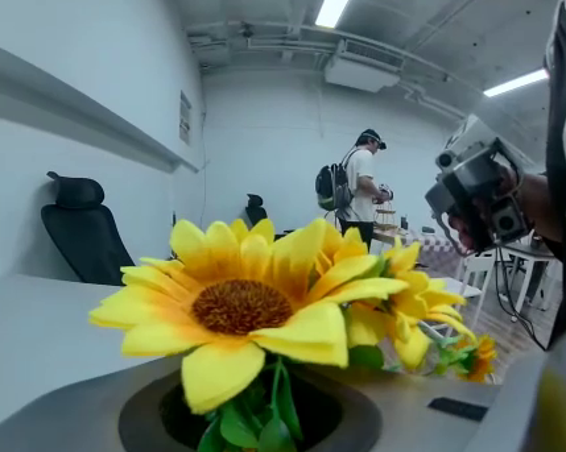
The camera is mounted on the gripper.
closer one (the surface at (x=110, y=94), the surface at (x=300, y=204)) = surface at (x=110, y=94)
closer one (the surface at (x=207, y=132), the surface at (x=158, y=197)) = surface at (x=158, y=197)
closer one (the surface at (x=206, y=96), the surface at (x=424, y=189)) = surface at (x=206, y=96)
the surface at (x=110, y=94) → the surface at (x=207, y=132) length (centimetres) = 199
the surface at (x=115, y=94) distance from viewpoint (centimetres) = 74
